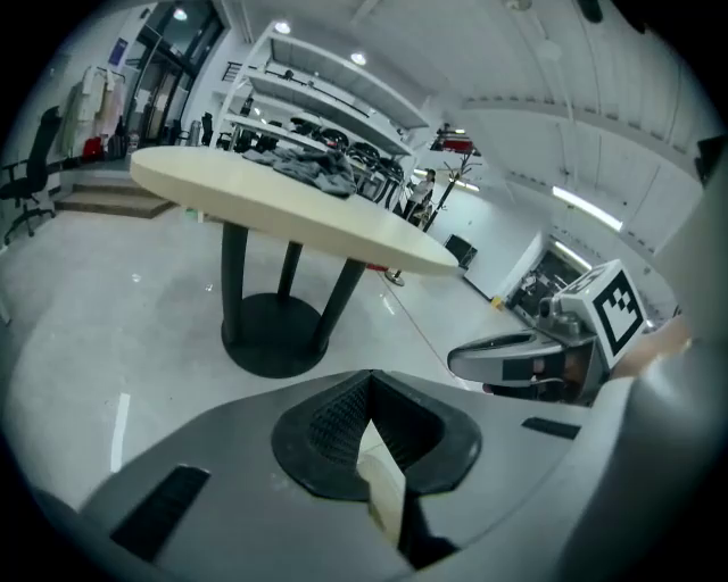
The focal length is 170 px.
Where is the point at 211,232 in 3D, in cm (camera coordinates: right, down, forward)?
(-142.9, -53.0, 120.9)

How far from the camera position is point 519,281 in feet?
15.067

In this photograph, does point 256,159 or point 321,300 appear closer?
point 256,159

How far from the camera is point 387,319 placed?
1.433m

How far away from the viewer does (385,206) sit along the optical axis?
1.885 meters

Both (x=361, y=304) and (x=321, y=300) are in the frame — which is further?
(x=361, y=304)

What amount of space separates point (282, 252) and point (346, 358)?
1149 millimetres

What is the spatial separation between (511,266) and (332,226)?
5.179 m

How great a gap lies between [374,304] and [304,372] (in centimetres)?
91.0

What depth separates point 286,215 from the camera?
0.150m

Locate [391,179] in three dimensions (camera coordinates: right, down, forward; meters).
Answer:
(0.267, -1.200, 1.652)

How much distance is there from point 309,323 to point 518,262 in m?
4.996

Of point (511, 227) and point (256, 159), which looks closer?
point (256, 159)

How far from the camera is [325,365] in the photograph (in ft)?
2.771

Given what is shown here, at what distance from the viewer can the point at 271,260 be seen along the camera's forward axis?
4.368 feet

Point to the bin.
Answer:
[386, 495]

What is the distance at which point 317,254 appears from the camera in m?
1.831

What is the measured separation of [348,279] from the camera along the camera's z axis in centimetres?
62.1

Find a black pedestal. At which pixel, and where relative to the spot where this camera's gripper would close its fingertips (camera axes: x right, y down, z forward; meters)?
(274, 337), offset (-0.492, 0.194, 0.712)
